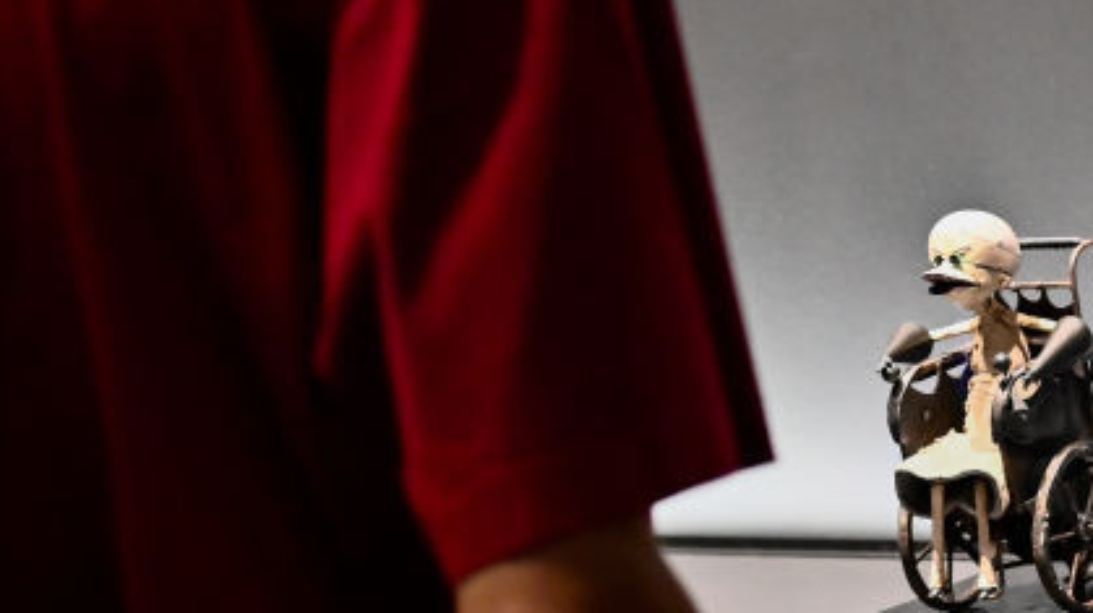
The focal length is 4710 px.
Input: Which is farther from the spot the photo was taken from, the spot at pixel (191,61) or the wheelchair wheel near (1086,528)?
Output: The wheelchair wheel near (1086,528).
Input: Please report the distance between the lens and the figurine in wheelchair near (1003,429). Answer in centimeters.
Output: ~249.6 centimeters.
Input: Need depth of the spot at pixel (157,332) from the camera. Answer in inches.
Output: ~56.0 inches.
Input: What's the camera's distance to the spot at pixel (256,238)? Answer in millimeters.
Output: ~1412 millimeters.
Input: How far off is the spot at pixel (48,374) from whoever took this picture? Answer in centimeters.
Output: ~144.6 centimeters.
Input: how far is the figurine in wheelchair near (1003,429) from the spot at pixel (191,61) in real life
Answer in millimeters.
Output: ~1123 millimeters.
